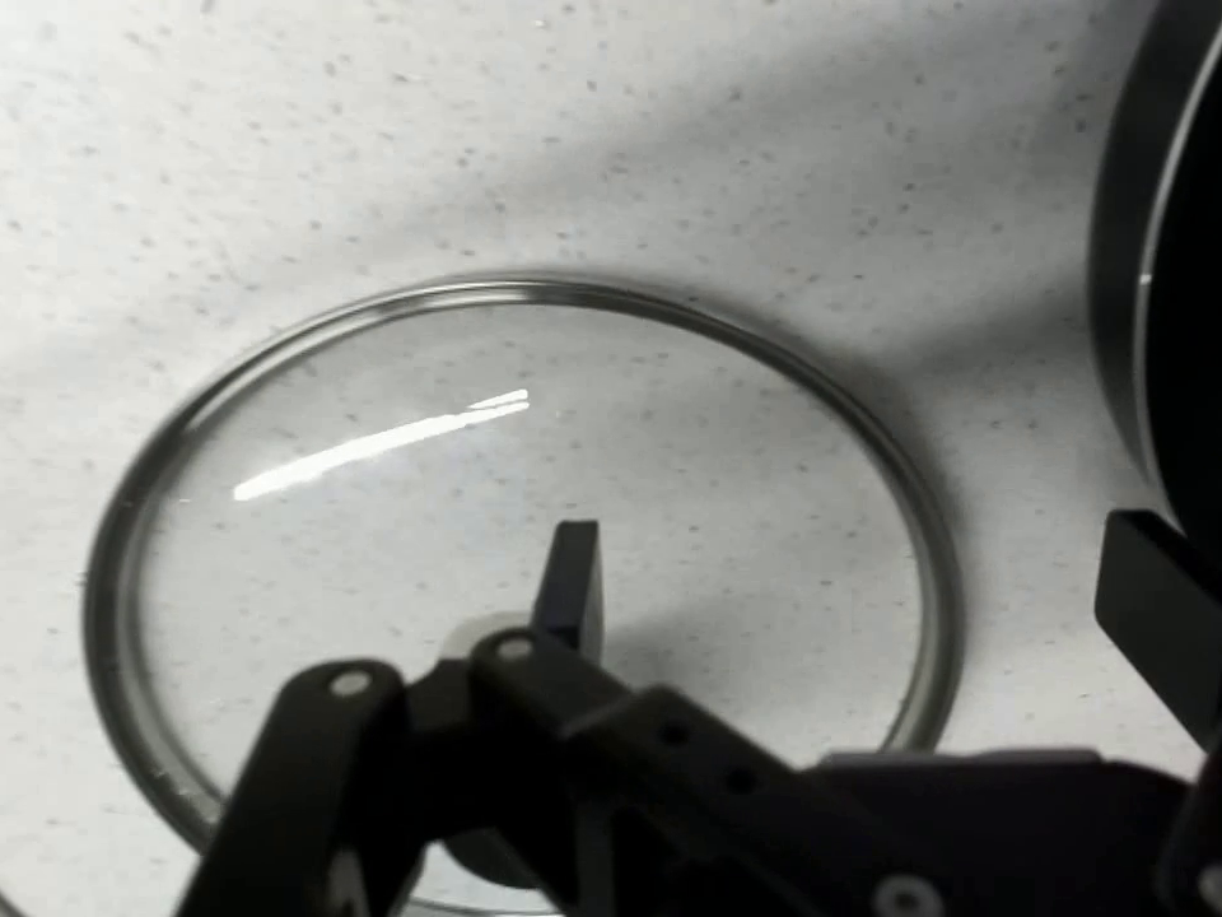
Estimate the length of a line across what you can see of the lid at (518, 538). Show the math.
Actual span ≈ 25.2 cm
Opposite edges: (87, 599), (920, 483)
Apparent span = √((920 − 87)² + (599 − 483)²) = 841 px
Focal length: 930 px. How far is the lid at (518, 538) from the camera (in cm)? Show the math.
Depth = focal length × actual span / apparent span = 930 × 25.2 / 841 = 27.9 cm
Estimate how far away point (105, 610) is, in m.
0.28
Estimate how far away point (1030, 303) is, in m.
0.27
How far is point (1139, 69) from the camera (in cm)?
21.8
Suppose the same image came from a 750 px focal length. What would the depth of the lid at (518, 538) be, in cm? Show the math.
Depth = focal length × actual span / apparent span = 750 × 25.2 / 841 = 22.5 cm
